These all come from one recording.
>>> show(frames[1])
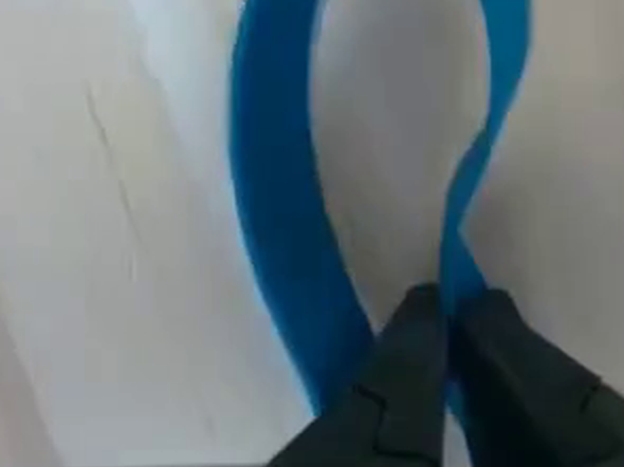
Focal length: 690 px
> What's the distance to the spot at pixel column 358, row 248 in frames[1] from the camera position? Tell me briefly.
Close to 0.099 m.
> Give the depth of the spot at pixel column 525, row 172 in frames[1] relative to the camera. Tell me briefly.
Estimated at 0.093 m.
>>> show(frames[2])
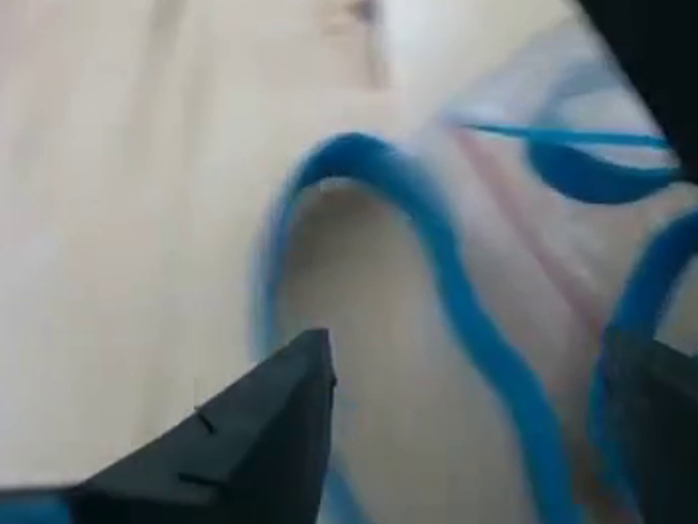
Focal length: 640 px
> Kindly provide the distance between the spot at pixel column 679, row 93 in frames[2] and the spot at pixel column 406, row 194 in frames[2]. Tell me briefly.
~0.080 m
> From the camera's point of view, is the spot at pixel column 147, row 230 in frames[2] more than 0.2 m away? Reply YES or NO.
NO
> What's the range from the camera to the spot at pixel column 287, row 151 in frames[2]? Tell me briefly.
Approximately 0.151 m.
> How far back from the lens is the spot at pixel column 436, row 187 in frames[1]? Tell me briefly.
About 0.095 m from the camera.
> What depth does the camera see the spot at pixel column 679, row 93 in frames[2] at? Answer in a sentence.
The camera is 0.072 m from the spot at pixel column 679, row 93 in frames[2].
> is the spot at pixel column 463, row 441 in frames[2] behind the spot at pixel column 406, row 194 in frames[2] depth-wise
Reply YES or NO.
NO
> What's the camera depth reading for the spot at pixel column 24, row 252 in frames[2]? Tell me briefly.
Roughly 0.135 m.
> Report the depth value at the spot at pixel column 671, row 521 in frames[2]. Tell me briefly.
Looks like 0.079 m.
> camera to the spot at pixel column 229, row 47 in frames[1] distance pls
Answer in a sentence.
It's 0.093 m away.
